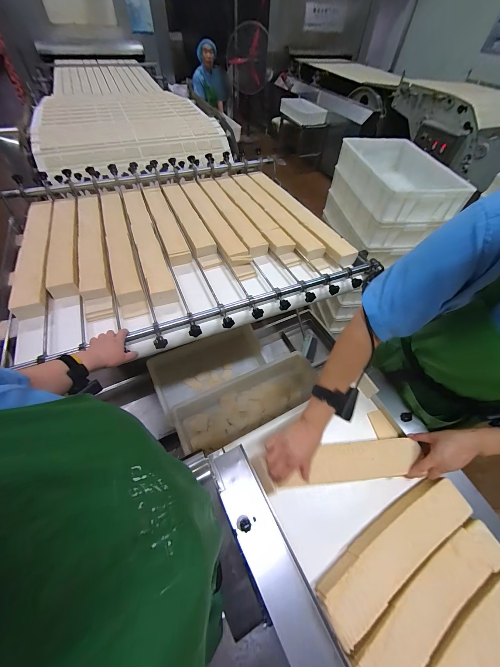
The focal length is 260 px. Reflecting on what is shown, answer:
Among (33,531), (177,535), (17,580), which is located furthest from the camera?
(177,535)

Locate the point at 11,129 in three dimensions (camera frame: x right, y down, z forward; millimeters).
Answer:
(-1322, -1132, 1436)

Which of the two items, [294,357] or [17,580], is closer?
[17,580]

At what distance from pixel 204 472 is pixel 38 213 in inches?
46.06

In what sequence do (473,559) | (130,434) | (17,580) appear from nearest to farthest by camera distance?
(17,580), (130,434), (473,559)

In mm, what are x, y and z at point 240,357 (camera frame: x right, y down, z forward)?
(-61, 159, 1732)

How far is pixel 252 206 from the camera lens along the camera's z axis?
3.772 ft

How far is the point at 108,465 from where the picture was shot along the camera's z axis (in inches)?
10.34

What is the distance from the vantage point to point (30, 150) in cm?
143.1

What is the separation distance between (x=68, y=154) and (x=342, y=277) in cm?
165.0

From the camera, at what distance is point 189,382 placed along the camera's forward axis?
1.632 meters

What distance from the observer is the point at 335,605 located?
1.487 ft

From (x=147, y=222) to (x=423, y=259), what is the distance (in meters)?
1.000

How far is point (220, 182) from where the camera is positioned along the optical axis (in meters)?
1.311

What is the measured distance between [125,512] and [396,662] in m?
0.553

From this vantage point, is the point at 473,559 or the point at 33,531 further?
the point at 473,559

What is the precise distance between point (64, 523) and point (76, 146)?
1954mm

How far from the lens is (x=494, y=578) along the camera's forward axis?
0.492m

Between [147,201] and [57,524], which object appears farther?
[147,201]

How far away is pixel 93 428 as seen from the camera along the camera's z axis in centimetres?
29.2

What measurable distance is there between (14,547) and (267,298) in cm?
72.8

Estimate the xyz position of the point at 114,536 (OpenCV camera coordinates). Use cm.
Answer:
(-11.1, 16.7, 21.2)

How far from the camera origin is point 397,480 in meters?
0.612
